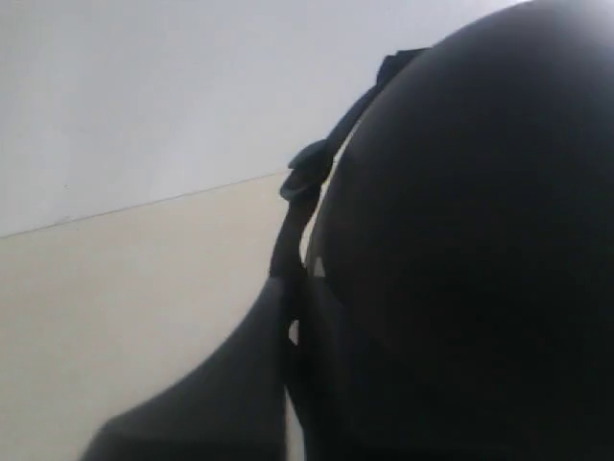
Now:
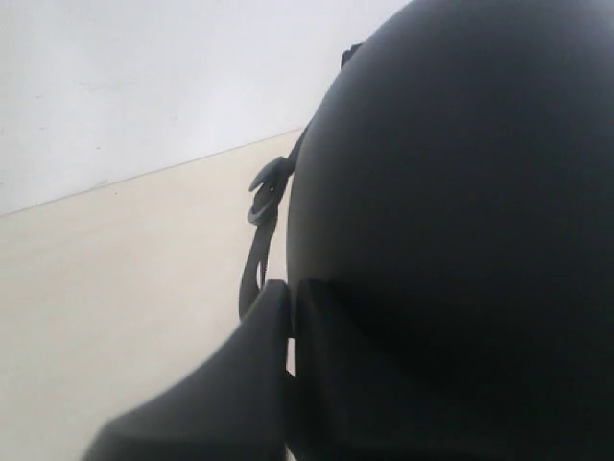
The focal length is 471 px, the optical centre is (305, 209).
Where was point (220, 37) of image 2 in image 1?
[204, 95]
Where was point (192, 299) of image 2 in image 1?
[156, 333]
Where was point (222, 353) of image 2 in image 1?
on the gripper
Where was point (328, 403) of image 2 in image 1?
on the gripper
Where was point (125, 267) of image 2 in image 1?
[93, 299]
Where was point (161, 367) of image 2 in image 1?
[122, 397]
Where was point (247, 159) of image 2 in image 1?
[217, 204]
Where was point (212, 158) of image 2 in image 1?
[185, 201]
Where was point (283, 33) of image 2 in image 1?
[261, 94]
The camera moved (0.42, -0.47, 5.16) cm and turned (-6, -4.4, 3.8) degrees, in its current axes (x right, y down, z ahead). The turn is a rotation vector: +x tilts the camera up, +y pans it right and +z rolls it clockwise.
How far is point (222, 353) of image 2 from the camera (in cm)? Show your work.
Same point in image 1: it moves with the camera, so can't triangulate
Depth ≈ 8.0 cm
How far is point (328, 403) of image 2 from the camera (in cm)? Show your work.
Same point in image 1: it moves with the camera, so can't triangulate
Depth ≈ 6.7 cm
